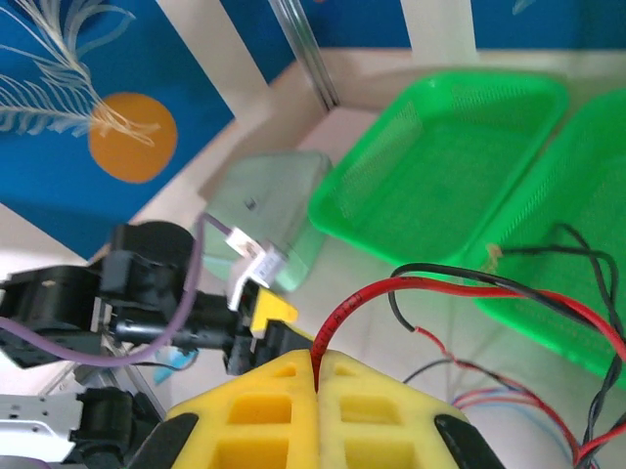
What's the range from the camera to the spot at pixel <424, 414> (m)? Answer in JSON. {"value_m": 0.064}
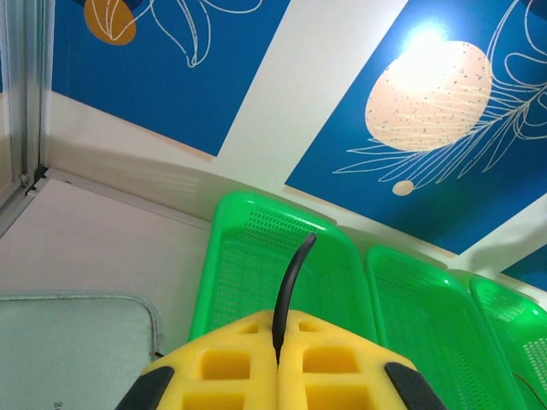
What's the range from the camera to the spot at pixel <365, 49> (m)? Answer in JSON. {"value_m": 0.429}
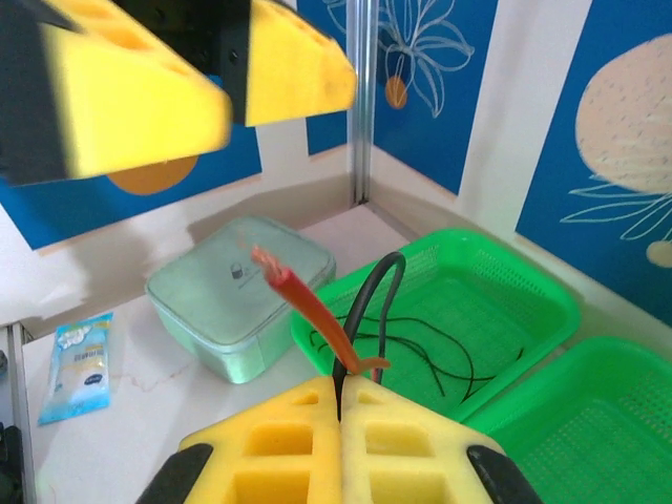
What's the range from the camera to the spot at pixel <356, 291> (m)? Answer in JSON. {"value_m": 0.649}
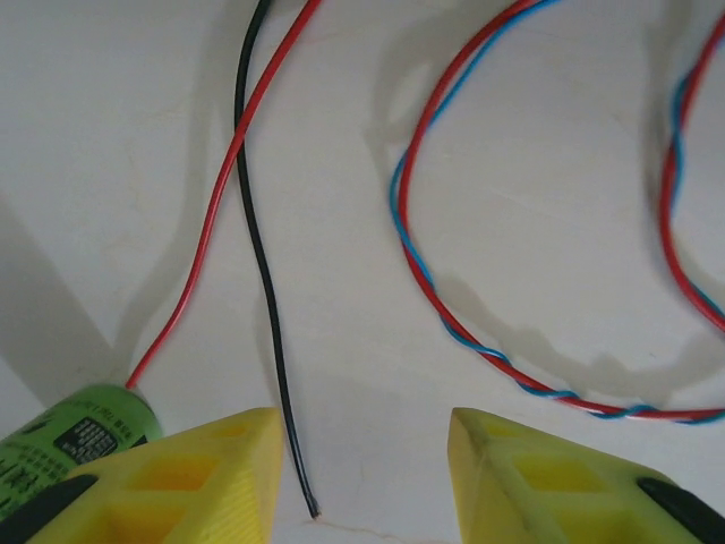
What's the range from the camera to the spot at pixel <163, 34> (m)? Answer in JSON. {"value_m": 0.151}
